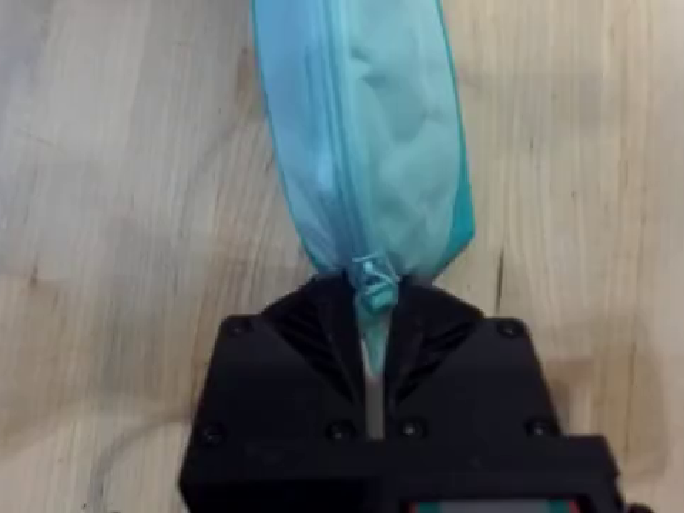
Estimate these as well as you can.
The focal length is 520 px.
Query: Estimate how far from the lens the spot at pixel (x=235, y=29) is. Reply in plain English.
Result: In camera coordinates, the spot at pixel (x=235, y=29) has a depth of 25.8 centimeters.
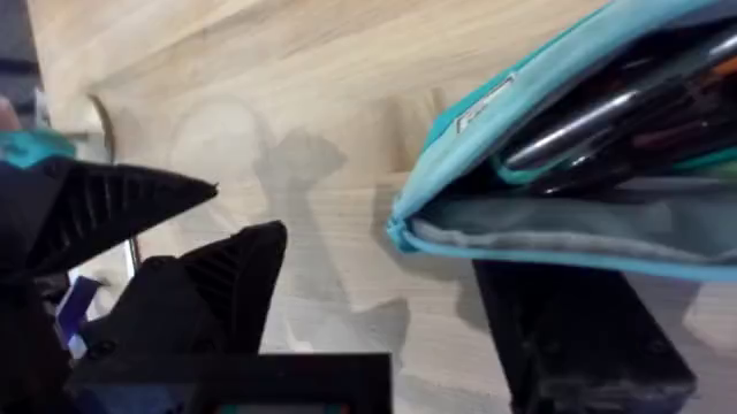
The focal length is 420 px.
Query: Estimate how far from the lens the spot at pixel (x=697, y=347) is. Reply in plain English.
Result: In camera coordinates, the spot at pixel (x=697, y=347) has a depth of 18.7 centimeters.
